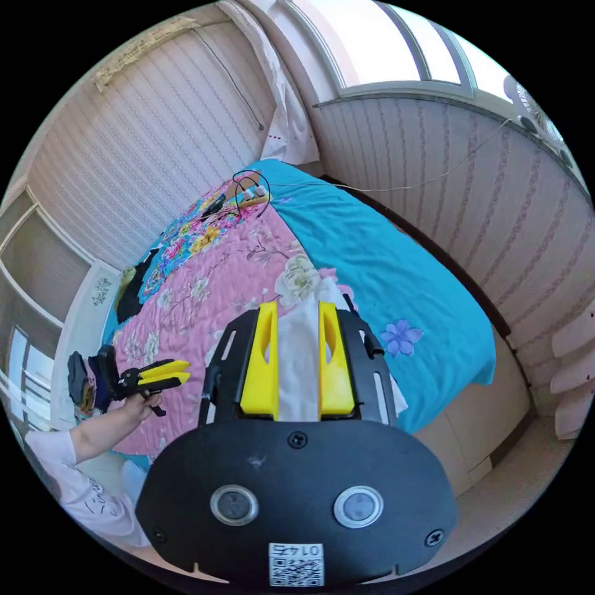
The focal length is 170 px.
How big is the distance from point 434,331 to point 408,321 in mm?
52

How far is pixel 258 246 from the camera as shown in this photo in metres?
0.53

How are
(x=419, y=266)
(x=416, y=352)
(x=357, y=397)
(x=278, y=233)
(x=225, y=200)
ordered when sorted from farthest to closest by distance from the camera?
(x=225, y=200), (x=278, y=233), (x=419, y=266), (x=416, y=352), (x=357, y=397)

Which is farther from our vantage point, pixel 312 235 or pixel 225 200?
pixel 225 200

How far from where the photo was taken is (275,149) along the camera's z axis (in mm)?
1055

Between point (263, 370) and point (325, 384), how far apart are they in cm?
2.7

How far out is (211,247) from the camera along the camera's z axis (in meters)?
0.66

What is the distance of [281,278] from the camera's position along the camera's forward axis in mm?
425

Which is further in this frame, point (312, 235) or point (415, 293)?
point (312, 235)

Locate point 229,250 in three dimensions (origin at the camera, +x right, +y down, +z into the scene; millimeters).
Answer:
(-247, -200, 588)

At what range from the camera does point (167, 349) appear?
0.48 metres

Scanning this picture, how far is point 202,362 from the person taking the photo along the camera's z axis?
1.281 ft

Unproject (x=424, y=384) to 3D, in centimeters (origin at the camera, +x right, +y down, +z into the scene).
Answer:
(20.1, 12.5, 21.2)

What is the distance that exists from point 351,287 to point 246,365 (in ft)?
1.01

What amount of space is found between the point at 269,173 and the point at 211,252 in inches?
25.43

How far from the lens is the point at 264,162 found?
3.524ft

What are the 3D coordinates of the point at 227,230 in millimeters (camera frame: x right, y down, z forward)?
(-304, -323, 685)

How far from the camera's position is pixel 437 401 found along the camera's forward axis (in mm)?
191

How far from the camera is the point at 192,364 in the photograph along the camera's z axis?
397mm

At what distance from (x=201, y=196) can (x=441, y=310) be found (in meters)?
1.83

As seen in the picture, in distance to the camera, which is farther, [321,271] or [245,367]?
[321,271]

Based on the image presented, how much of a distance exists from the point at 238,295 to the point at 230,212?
57.1 cm

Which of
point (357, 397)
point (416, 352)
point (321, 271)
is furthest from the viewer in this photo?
point (321, 271)
